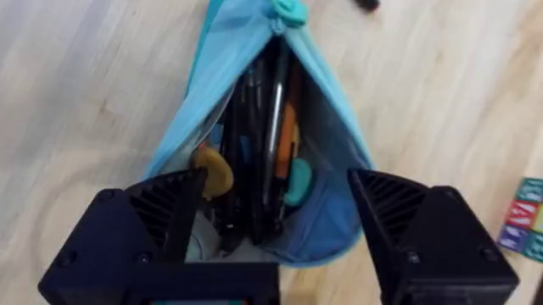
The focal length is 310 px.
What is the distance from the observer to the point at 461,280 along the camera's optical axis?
0.109 m

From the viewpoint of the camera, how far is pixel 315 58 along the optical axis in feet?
0.635

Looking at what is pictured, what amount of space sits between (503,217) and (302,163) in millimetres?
283

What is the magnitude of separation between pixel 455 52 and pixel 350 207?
23.7 cm

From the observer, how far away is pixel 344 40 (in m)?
0.298

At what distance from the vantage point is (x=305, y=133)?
0.252 metres

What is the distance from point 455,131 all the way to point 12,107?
0.409m

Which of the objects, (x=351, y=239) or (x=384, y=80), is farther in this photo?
(x=384, y=80)

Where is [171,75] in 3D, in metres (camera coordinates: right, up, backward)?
(-0.086, 0.060, -0.258)

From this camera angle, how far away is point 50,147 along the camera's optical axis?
23.8cm

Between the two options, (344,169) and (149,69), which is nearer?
(344,169)

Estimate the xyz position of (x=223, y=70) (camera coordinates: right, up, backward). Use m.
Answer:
(-0.035, 0.052, -0.210)

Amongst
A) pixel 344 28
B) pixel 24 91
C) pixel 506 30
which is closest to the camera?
pixel 24 91

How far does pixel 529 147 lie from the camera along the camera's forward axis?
372 millimetres

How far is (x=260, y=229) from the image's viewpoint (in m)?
0.246

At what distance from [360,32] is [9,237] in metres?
0.343

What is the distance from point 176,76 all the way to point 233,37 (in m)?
0.072

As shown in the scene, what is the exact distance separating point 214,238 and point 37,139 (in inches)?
6.06

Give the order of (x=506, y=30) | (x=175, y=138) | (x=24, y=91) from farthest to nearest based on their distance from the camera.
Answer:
(x=506, y=30)
(x=24, y=91)
(x=175, y=138)

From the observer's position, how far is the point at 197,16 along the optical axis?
0.856 feet

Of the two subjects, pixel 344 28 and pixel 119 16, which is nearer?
pixel 119 16

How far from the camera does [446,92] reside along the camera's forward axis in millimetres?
335

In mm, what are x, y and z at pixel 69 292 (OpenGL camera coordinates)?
(-68, -48, -102)
